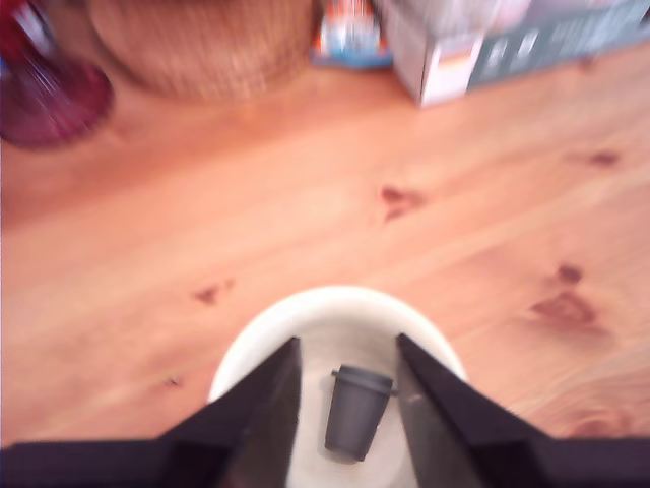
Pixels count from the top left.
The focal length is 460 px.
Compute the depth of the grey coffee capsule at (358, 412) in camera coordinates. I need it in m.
0.213 meters
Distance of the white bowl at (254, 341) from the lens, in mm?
204 millimeters
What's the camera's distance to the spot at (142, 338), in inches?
10.3 inches
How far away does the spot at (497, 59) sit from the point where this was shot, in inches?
12.8 inches
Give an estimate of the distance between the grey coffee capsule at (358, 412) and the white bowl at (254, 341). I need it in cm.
5.9 centimeters
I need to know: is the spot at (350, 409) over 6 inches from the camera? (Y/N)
Y
